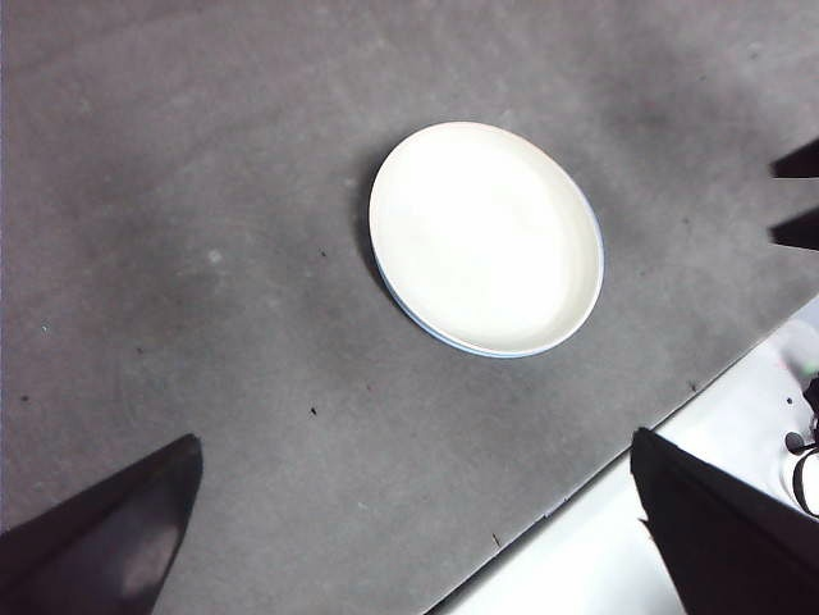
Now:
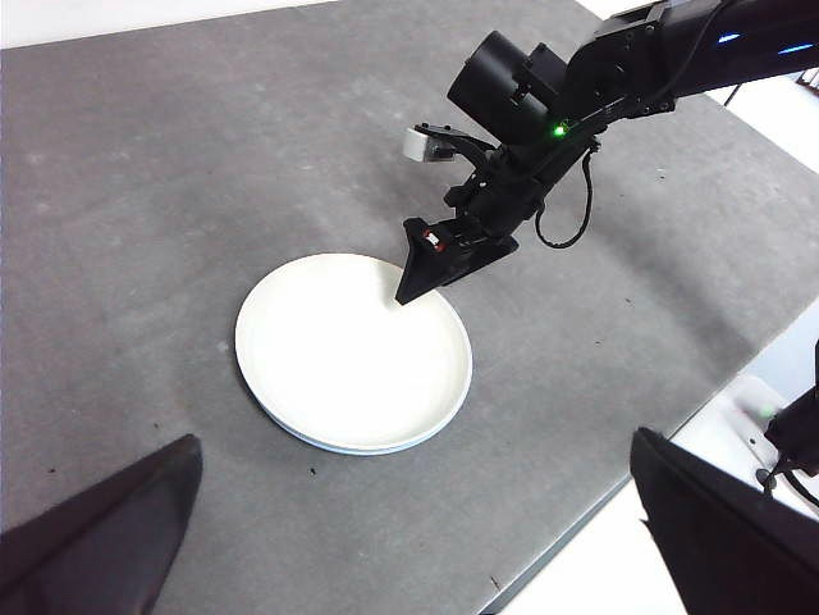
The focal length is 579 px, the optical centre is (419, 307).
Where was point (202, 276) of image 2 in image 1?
[191, 162]
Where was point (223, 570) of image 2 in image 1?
[214, 516]
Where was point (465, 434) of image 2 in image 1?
[482, 378]
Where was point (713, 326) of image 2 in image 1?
[775, 260]
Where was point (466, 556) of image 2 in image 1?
[470, 511]
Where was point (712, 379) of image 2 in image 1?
[760, 326]
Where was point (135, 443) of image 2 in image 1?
[116, 370]
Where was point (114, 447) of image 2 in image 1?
[93, 374]
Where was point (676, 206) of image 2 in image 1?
[762, 101]
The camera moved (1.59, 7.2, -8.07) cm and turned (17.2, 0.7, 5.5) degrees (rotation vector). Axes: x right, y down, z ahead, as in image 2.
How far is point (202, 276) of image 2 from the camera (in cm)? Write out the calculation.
Match in image 1: (191, 162)
Lens distortion: small
Corrected for the turn = (191, 162) rotated by (-17.2, -0.7, -5.5) degrees = (184, 361)
Disparity in y = 361 - 276 = 85 px
Pixels from centre = 361 - 307 = 54 px
Depth = (focal length * move down - pixels from centre * move ahead) / disparity = (579 * 7.2 - 54 * (-8.07)) / 85 = (4168.8 - (-435.78)) / 85 = 4604.58 / 85 = 54.2 cm
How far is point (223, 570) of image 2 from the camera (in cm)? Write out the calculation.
Match in image 1: (214, 516)
Lens distortion: small
Corrected for the turn = (214, 516) rotated by (-17.2, -0.7, -5.5) degrees = (201, 770)
Disparity in y = 770 - 570 = 200 px
Pixels from centre = 770 - 307 = 463 px
Depth = (focal length * move down - pixels from centre * move ahead) / disparity = (579 * 7.2 - 463 * (-8.07)) / 200 = (4168.8 - (-3736.41)) / 200 = 7905.21 / 200 = 39.5 cm
